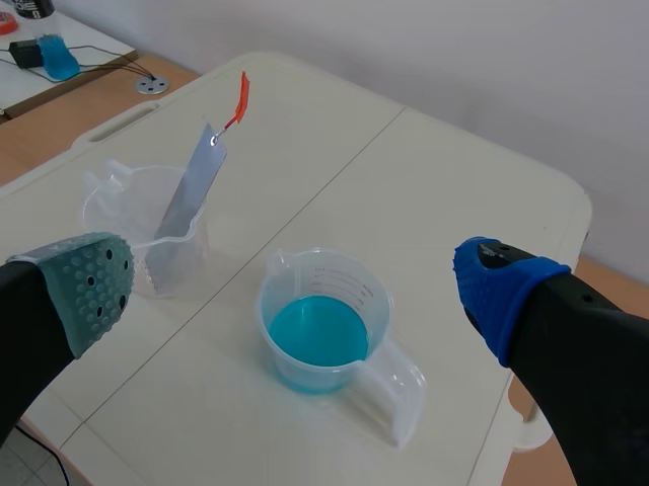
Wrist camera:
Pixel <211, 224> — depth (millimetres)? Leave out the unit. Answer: 424
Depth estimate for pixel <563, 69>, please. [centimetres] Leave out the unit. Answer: 56.9
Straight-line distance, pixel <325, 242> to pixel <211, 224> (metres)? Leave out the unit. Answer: 0.123
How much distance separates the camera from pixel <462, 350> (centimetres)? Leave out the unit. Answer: 36.2
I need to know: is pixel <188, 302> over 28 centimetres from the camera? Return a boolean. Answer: true
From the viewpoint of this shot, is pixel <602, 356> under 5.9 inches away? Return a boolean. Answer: true
